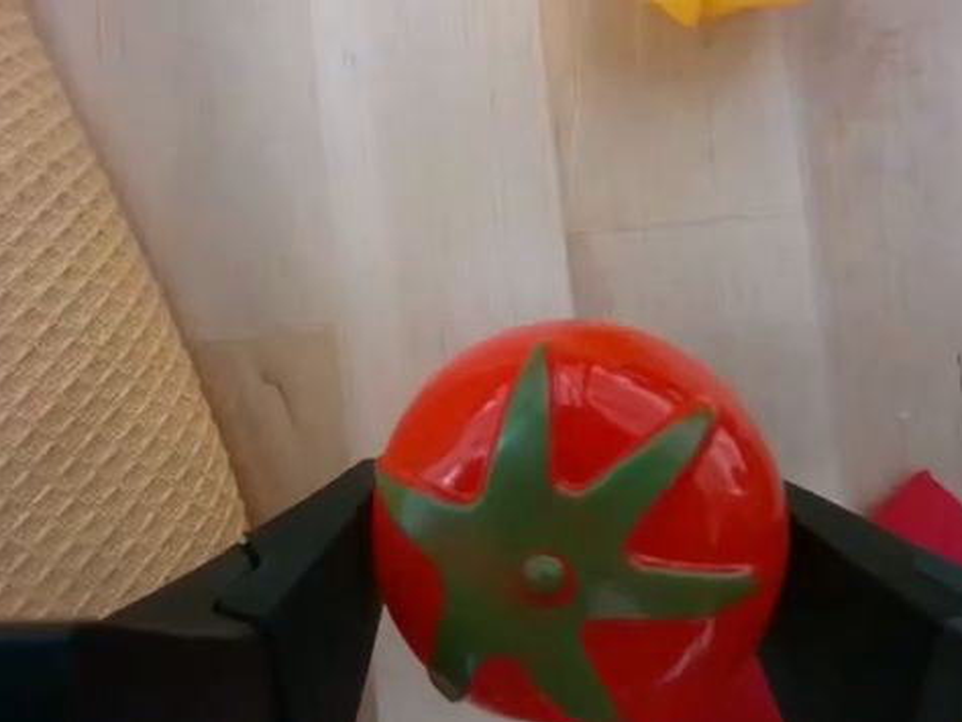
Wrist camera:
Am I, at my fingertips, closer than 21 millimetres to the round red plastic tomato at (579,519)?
no
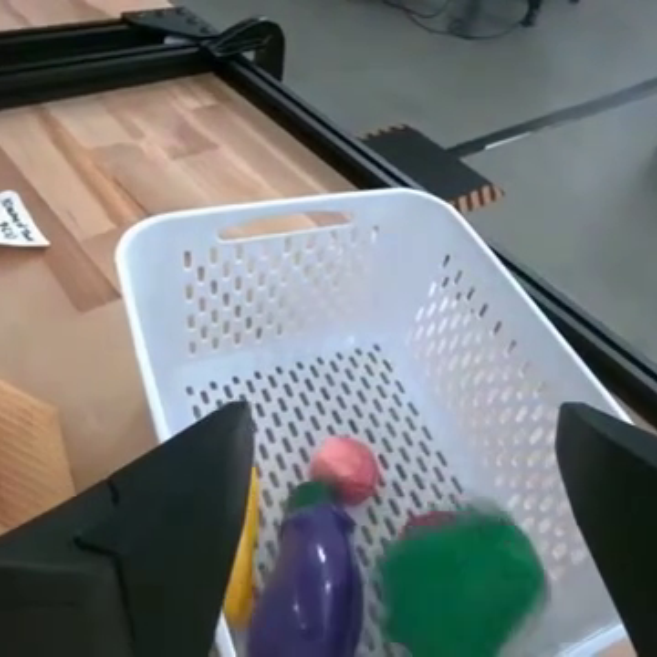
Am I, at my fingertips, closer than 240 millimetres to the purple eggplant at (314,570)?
yes
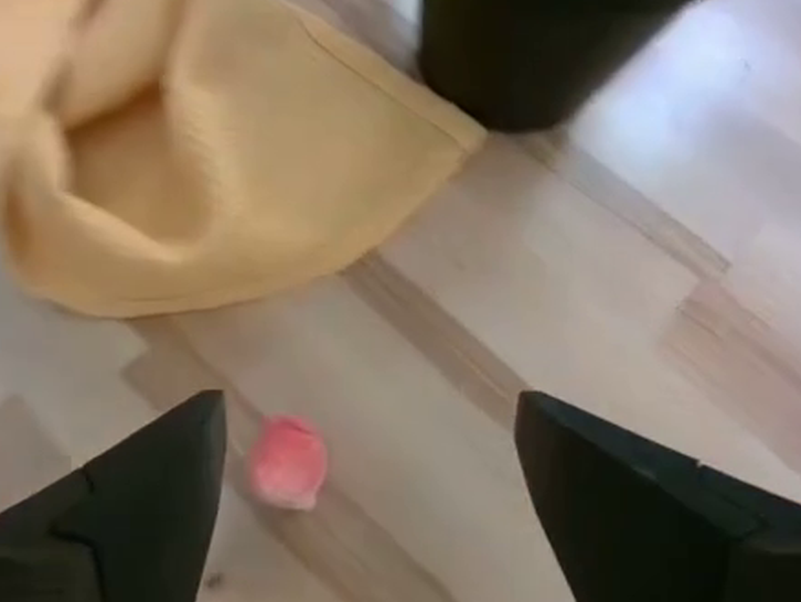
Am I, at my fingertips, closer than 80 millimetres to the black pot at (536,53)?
no
